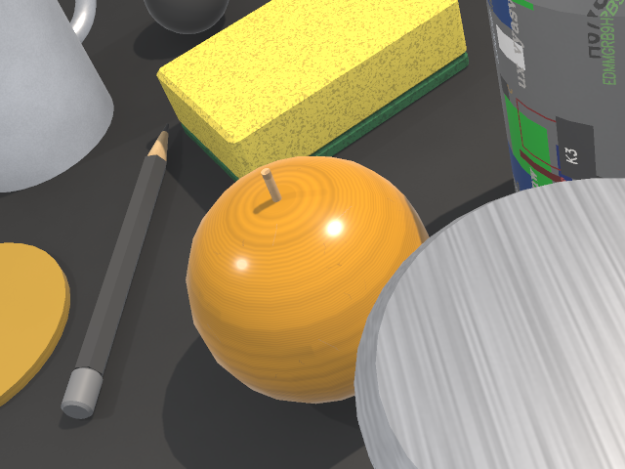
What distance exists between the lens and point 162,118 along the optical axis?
391 mm

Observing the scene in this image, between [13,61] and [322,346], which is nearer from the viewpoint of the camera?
[322,346]

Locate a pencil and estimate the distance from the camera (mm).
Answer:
(115,286), 310 mm

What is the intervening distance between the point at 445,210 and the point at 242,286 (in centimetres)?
10.6

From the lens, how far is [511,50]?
0.217 metres

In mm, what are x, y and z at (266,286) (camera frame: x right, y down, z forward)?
(-12, 13, 220)

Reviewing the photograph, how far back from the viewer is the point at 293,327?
220 millimetres

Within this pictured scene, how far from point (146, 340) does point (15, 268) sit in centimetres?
7.6

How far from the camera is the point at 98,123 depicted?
39.1cm

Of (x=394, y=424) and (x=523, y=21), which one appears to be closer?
(x=394, y=424)

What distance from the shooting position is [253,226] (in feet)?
0.746

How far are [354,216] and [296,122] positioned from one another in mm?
104

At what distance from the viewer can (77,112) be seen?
14.91 inches

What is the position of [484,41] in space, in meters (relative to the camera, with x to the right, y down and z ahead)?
(0.073, -0.081, 0.364)

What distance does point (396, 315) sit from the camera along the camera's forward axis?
4.83 inches

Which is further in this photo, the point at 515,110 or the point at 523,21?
the point at 515,110

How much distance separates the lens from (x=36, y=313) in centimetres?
32.0
